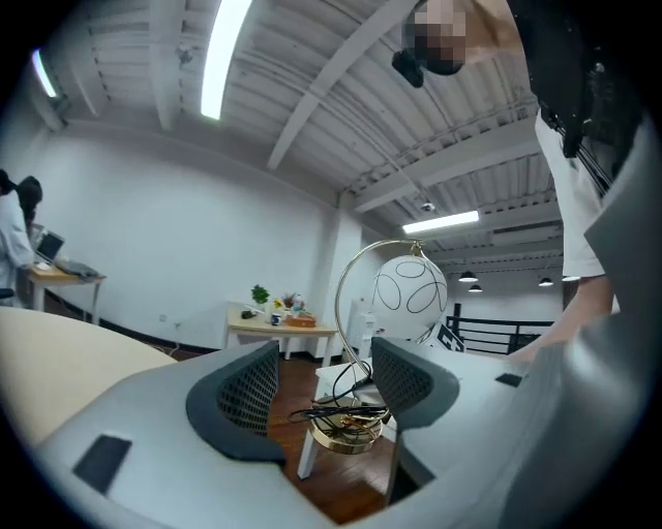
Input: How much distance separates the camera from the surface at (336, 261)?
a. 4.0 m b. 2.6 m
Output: b. 2.6 m
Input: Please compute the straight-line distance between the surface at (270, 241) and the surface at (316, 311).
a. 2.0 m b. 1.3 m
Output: b. 1.3 m
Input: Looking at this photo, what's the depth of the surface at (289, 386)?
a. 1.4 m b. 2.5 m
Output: a. 1.4 m
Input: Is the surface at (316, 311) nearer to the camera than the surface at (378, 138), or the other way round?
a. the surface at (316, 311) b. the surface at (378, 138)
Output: b. the surface at (378, 138)
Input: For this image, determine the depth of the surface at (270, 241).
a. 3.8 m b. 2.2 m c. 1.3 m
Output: b. 2.2 m
